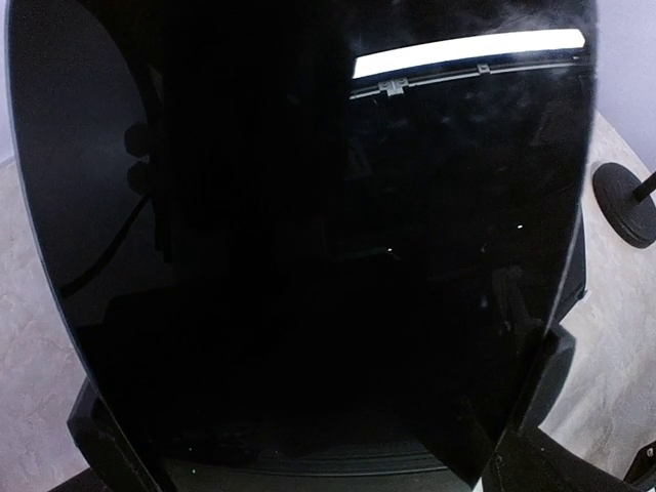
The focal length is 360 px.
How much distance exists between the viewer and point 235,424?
60mm

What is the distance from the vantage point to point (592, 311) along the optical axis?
0.846 feet

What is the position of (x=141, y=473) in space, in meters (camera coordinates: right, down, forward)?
(-0.035, 0.042, 0.052)

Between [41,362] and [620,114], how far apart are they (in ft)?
2.568

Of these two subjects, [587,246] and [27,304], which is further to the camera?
[587,246]

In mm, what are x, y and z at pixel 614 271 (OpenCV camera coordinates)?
(284, 24, 282)

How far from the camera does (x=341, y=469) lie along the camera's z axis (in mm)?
68

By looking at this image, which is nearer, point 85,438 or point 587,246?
point 85,438

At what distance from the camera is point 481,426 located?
0.061 metres

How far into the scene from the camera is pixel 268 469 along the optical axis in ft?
0.218

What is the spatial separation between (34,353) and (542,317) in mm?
283

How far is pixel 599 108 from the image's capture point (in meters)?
0.465

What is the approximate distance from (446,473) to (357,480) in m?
0.021

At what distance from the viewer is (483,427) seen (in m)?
0.061

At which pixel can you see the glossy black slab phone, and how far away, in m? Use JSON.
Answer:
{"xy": [308, 256], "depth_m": 0.046}

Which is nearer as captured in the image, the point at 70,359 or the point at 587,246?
the point at 70,359

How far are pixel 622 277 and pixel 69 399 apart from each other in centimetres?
48.1

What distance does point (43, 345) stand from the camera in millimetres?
191
